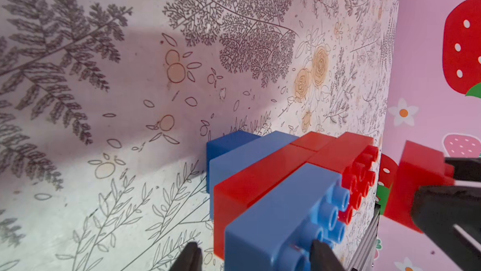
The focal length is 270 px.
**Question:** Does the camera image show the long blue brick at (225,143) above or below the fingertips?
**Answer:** above

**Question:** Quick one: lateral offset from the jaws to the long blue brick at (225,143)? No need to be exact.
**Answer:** 2 cm left

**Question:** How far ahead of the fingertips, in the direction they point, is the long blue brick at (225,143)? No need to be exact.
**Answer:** 7 cm

